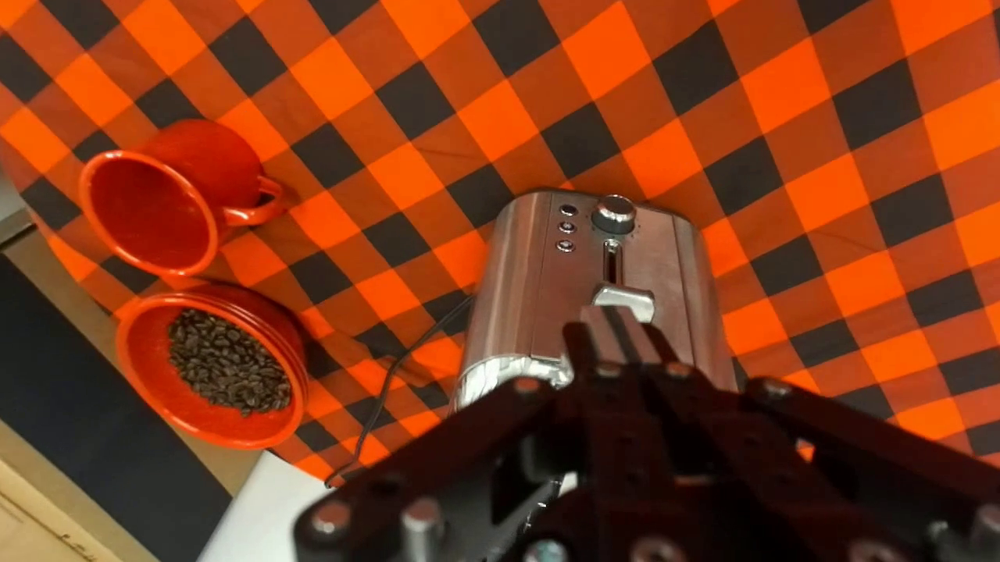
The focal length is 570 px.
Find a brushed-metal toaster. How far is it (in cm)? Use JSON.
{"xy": [584, 248], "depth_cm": 34.4}
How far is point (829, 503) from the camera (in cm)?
8.2
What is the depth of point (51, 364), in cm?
79.8
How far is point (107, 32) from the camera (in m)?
0.391
